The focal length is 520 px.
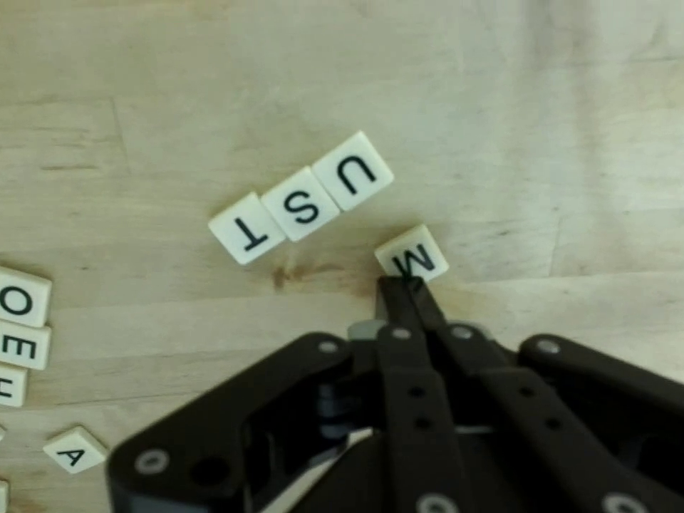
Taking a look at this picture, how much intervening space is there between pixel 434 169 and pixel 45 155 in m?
0.12

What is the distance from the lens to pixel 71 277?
170 millimetres

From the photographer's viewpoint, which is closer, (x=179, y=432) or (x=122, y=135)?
(x=179, y=432)

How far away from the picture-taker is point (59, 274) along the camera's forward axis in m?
0.17

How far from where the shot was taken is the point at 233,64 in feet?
0.47

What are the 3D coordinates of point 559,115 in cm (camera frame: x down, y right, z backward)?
(-4.1, 6.3, -15.8)

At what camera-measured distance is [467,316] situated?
19.2 cm

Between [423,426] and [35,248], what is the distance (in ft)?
0.46

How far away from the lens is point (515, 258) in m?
0.18

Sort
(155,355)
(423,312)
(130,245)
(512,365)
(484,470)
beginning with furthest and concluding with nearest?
(155,355), (130,245), (423,312), (512,365), (484,470)

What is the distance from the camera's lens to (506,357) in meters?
0.13

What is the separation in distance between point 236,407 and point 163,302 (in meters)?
0.09

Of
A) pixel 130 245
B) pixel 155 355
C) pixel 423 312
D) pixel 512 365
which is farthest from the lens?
pixel 155 355

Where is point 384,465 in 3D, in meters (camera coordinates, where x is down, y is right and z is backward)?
(0.033, 0.007, -0.083)

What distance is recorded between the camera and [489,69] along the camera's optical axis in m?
0.15

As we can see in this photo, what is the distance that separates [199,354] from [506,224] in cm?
11.7

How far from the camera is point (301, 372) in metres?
0.11

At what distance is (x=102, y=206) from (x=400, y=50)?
0.331ft

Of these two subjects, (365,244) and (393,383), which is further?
(365,244)

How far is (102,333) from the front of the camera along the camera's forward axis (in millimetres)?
183

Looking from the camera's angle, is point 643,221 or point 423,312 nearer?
point 423,312

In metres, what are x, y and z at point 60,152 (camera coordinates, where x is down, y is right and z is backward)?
(-0.031, -0.084, -0.150)

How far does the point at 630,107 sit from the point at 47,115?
0.17 metres
